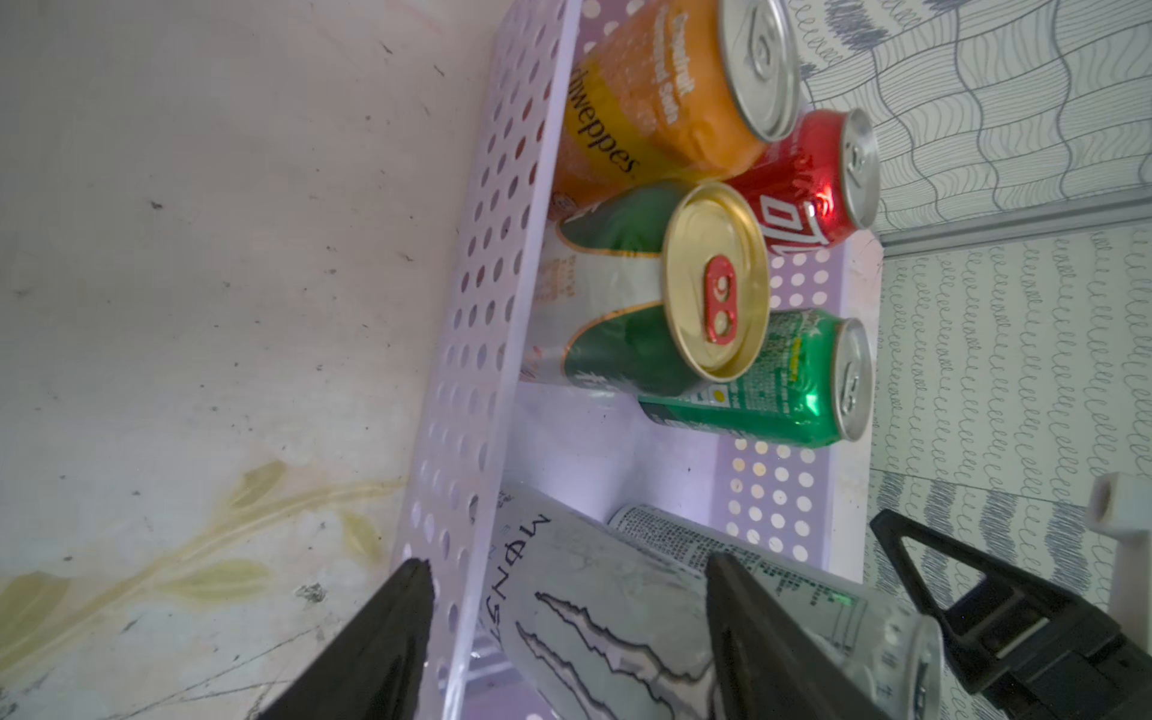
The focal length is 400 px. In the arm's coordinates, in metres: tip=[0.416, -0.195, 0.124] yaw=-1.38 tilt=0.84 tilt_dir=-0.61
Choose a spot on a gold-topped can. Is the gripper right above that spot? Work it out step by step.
Gold-topped can: at (650, 301)
Spot straight below the gripper: (416, 488)
Offset right in the picture ≈ 0.025 m
Offset up in the picture ≈ 0.064 m
Picture right, in the arm's axes = (cos(yaw), sin(yaw)) = (cos(-1.38), sin(-1.38)) = (0.190, -0.982)
Picture up, in the arm's axes = (-sin(yaw), cos(yaw)) = (0.982, 0.190)
Move = offset right × picture right + offset up × picture up = 0.025 × (0.190, -0.982) + 0.064 × (0.982, 0.190) = (0.068, -0.012) m
New position = tip + move = (0.416, -0.195) + (0.068, -0.012) = (0.484, -0.207) m
Distance to move = √(0.068² + (-0.012)²) = 0.069 m
Lined up (within 0.02 m)? 0.069 ≥ 0.02, so no
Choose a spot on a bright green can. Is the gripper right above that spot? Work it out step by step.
Bright green can: at (801, 396)
Spot straight below the gripper: (416, 488)
Offset right in the picture ≈ 0.122 m
Offset up in the picture ≈ 0.037 m
Picture right, in the arm's axes = (cos(yaw), sin(yaw)) = (cos(-1.38), sin(-1.38)) = (0.190, -0.982)
Picture up, in the arm's axes = (-sin(yaw), cos(yaw)) = (0.982, 0.190)
Move = offset right × picture right + offset up × picture up = 0.122 × (0.190, -0.982) + 0.037 × (0.982, 0.190) = (0.060, -0.113) m
New position = tip + move = (0.416, -0.195) + (0.060, -0.113) = (0.476, -0.308) m
Distance to move = √(0.060² + (-0.113)²) = 0.128 m
Lined up (within 0.02 m)? 0.128 ≥ 0.02, so no
